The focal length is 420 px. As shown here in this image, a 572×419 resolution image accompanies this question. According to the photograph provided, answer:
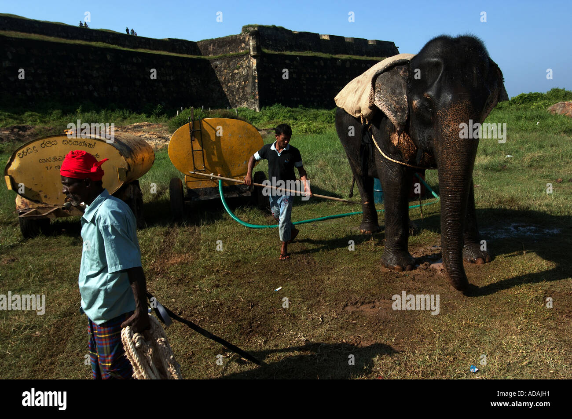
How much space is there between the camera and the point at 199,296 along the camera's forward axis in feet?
16.9

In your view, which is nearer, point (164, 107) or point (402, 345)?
point (402, 345)

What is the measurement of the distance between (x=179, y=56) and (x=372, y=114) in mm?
24391

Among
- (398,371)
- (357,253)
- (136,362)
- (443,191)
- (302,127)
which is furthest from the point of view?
(302,127)

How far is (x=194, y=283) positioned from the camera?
218 inches

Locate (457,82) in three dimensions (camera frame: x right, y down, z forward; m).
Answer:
(1.68, -1.24, 4.14)

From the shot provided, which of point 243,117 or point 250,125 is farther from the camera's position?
point 243,117

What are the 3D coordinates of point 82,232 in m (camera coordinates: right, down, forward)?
(-1.32, 0.15, 2.74)

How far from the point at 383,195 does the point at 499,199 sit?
13.3ft

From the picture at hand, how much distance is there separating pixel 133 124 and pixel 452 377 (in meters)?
19.9

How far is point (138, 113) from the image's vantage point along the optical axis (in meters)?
24.3

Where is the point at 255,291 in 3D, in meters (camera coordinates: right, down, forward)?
(-0.38, 1.01, 5.18)

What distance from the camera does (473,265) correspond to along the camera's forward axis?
5.40 m

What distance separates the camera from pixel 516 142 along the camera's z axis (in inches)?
516

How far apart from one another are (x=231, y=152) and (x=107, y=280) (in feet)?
19.5

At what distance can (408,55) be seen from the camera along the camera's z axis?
544cm

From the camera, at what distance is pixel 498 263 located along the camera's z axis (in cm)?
536

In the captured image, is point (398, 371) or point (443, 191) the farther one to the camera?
point (443, 191)

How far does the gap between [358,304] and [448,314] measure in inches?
36.8

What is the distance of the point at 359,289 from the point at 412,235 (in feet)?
7.14

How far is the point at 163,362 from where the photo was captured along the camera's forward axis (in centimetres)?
289

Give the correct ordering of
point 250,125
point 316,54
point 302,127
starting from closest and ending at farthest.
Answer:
1. point 250,125
2. point 302,127
3. point 316,54

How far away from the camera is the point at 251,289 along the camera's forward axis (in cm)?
525
